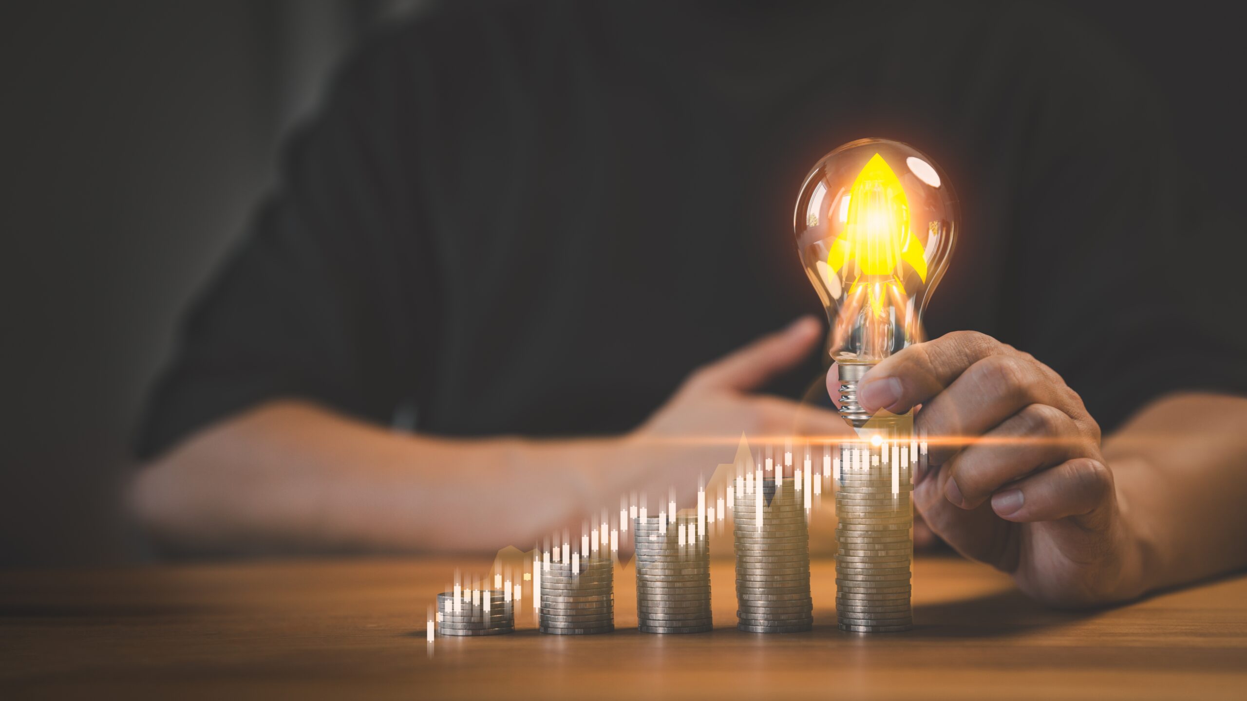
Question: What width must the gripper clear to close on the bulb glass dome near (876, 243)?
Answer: 5 cm

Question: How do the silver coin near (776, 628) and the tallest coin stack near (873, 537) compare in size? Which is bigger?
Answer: The tallest coin stack

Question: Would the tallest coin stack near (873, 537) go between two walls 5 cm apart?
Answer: Yes

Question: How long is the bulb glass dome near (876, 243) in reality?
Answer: 8 cm

